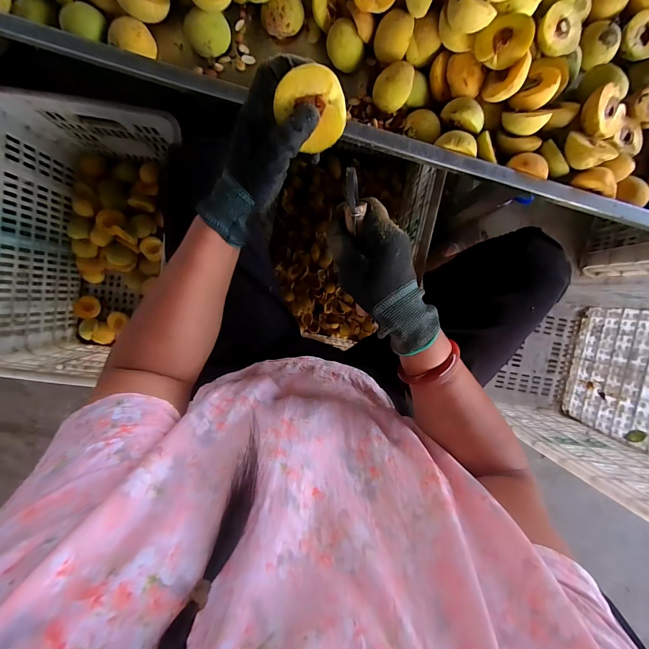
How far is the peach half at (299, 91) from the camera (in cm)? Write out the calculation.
Edge pixels: (309, 62), (309, 154)
Real size ≈ 7.9 cm
Size in pixels = 154 − 62 = 92 px
Focal length ≈ 320 px
Distance = focal length × real size ÷ size in pixels = 320 × 7.9 ÷ 92 = 27.5 cm
